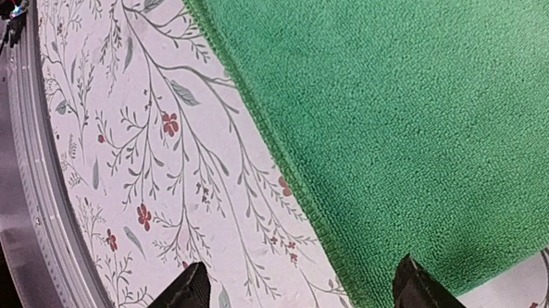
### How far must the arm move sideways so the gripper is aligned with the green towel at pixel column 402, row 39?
Right: 3.8 cm

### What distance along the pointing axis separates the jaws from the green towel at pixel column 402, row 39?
5.2 cm

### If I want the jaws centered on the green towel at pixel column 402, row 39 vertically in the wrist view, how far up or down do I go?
Up: 6.6 cm

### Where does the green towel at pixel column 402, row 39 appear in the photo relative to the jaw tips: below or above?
Above

